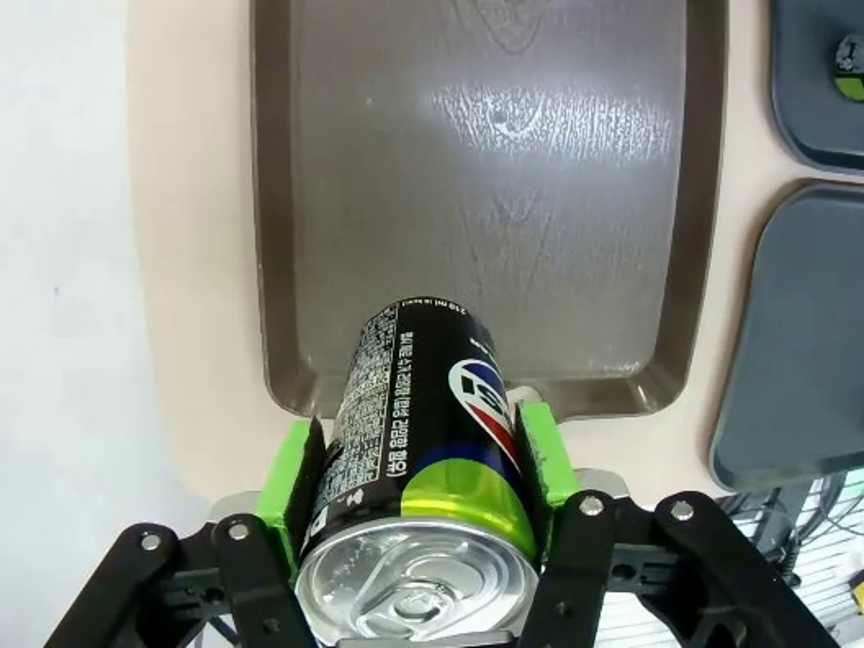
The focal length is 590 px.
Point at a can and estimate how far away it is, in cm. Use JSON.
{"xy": [419, 537], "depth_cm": 9.5}
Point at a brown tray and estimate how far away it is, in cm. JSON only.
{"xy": [488, 136], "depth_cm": 34.7}
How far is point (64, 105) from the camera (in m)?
0.338
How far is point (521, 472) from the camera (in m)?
0.122
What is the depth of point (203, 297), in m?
0.384
